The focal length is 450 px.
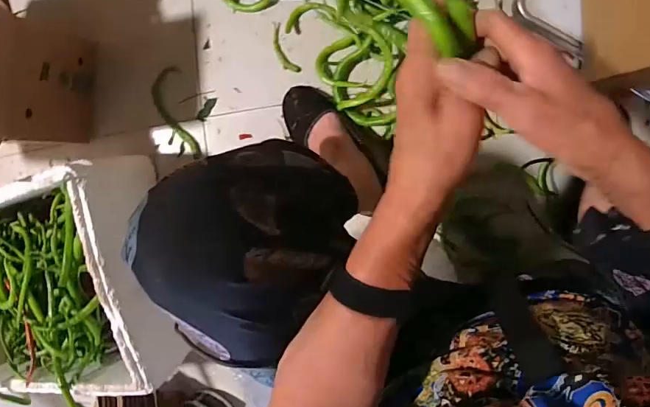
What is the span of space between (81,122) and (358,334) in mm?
705

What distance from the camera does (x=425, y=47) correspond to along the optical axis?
26.8 cm

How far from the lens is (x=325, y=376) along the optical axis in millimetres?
310

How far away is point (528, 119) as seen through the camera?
0.768 ft

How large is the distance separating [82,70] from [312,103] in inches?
17.72

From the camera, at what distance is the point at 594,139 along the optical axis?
0.222 m

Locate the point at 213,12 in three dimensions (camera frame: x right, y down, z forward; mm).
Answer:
(-199, -328, 721)

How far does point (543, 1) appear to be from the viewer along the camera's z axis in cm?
56.1

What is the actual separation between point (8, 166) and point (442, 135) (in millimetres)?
986

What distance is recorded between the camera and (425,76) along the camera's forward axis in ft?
0.881

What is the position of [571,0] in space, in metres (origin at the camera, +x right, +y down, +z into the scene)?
(0.371, -0.297, 0.556)

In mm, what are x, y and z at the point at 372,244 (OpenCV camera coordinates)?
(31, 27, 295)

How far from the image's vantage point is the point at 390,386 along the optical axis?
39.2cm

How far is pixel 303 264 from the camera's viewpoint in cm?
33.6

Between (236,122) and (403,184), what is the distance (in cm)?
52.5

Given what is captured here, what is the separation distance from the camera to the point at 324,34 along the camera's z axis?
2.278 ft

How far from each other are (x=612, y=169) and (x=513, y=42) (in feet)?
0.326
